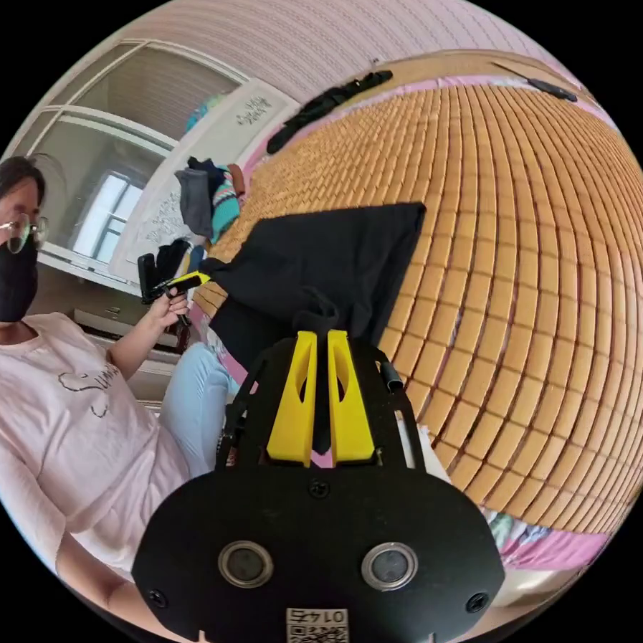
Input: Depth to the spot at pixel (x=345, y=173), please.
a. 325mm
b. 708mm
c. 149mm
Output: a. 325mm
Input: Q: distance between the spot at pixel (x=205, y=373) and the spot at pixel (x=358, y=348)?
a. 1035mm
b. 2181mm
c. 491mm
d. 4594mm
Output: c. 491mm
Input: How far away does the spot at pixel (x=186, y=408) sit from the point where this was shot?
a. 366mm
b. 735mm
Output: a. 366mm
Input: Work out how far the spot at pixel (x=205, y=373) is from the camera's viewpoint.
a. 3651mm
b. 1825mm
c. 913mm
d. 456mm
Output: d. 456mm
